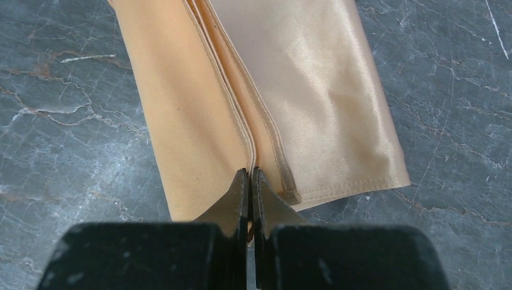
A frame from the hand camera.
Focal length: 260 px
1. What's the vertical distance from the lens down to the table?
18.0 centimetres
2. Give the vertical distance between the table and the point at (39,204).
0.0 centimetres
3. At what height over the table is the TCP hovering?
3.1 centimetres
